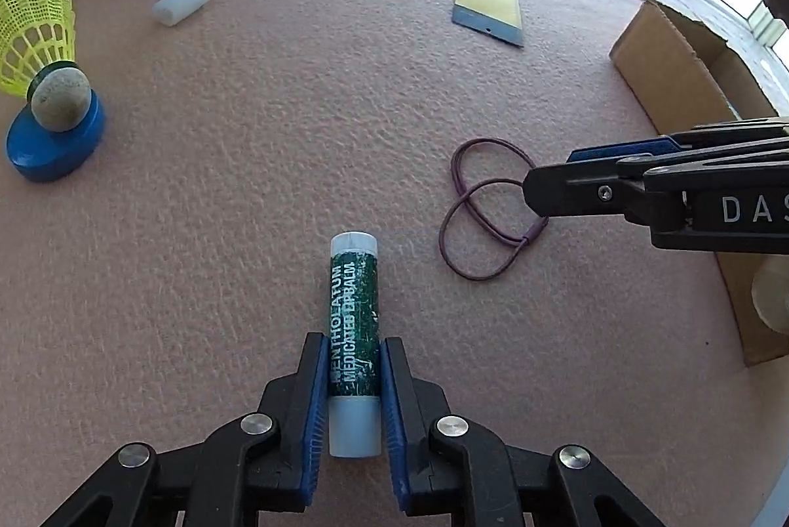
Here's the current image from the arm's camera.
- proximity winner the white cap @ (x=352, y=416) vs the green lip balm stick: white cap
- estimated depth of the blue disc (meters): 0.13
